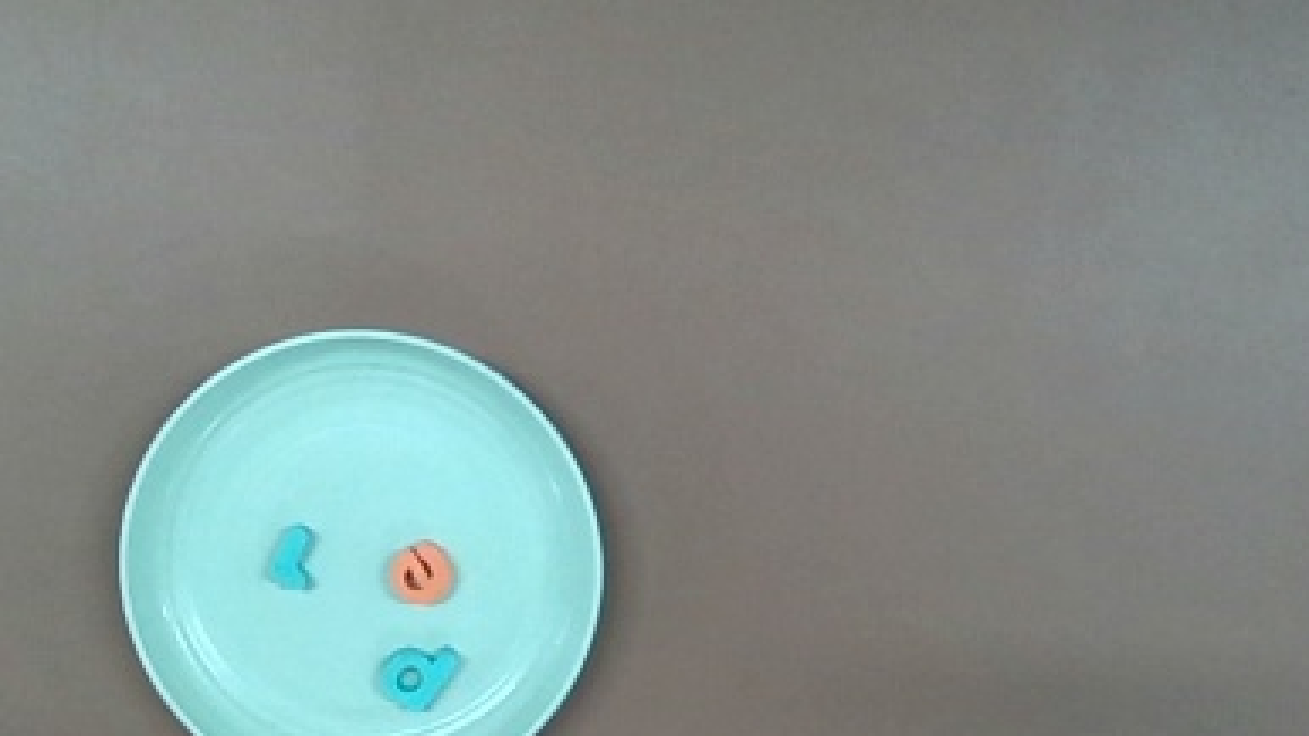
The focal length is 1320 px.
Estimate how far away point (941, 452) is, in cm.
55.9
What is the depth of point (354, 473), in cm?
55.5
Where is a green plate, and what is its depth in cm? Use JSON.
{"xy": [327, 452], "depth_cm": 55.3}
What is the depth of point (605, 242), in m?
0.55
